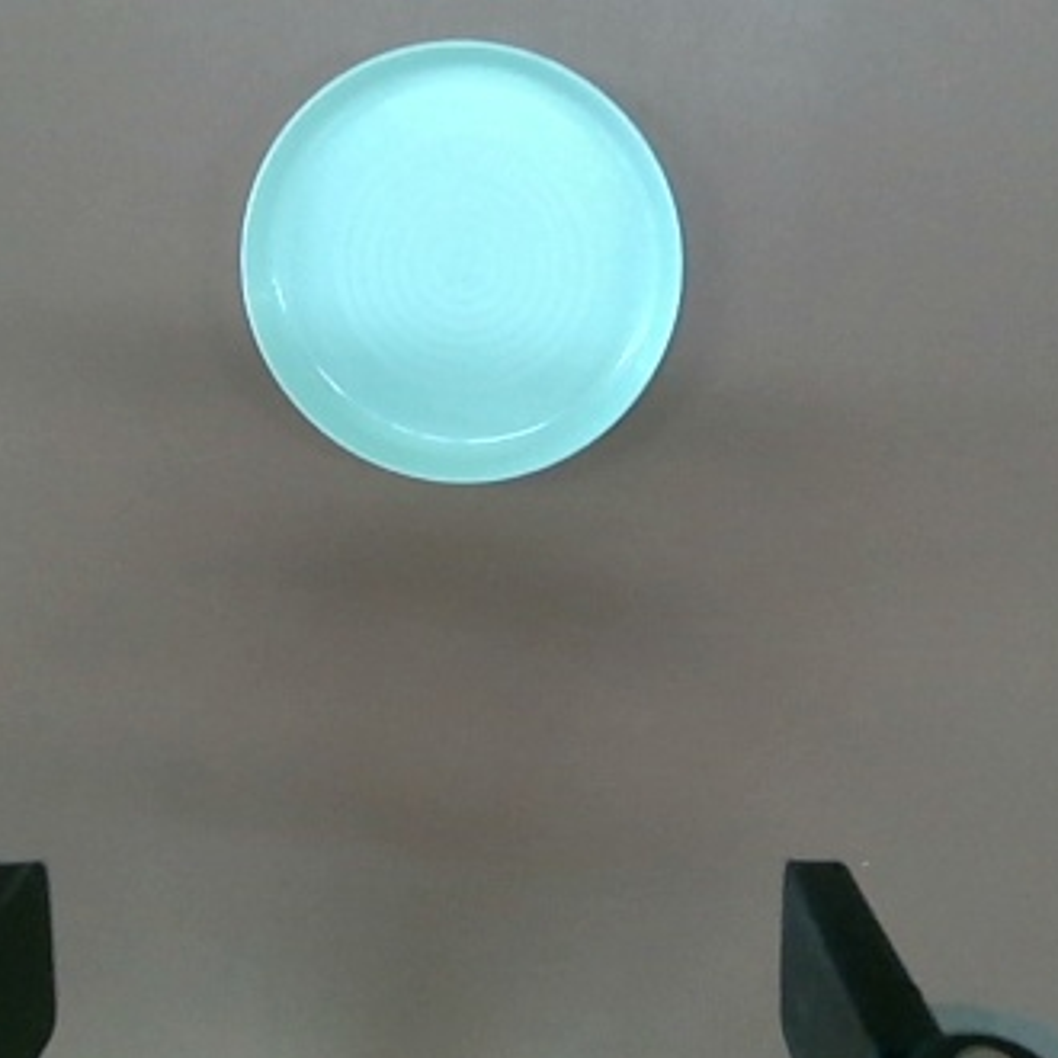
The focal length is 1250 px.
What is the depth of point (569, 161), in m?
0.521
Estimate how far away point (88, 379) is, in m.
0.553
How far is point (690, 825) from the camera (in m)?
0.597
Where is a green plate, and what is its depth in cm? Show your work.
Pixel: (463, 261)
Endpoints: (242, 264), (684, 264)
Span in the image = 684 - 242 = 442 px
Real span ≈ 18.6 cm
Depth = focal length * real span / span in the image = 1250 * 18.6 / 442 = 52.6 cm
